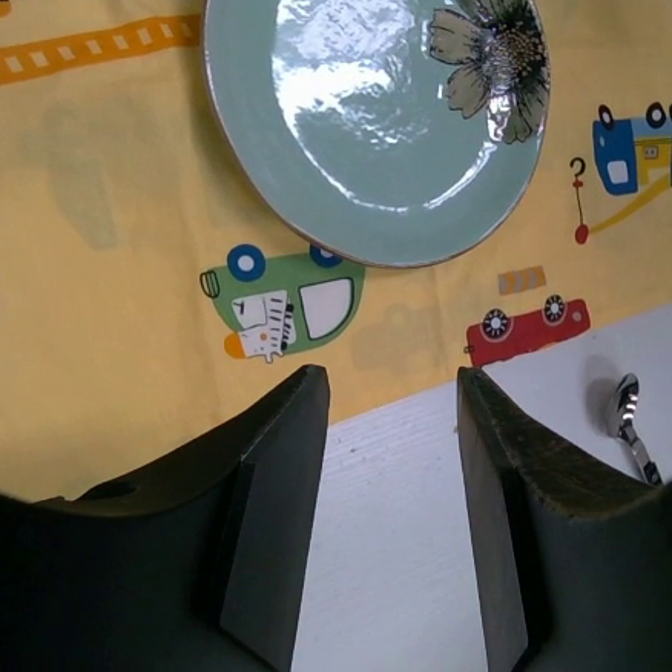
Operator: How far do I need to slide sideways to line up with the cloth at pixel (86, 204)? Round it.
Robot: left: 0.13 m
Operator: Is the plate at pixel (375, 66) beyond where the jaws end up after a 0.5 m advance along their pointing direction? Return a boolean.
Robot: false
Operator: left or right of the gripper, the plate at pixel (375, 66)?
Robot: left
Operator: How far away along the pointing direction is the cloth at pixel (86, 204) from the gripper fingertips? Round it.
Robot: 0.11 m
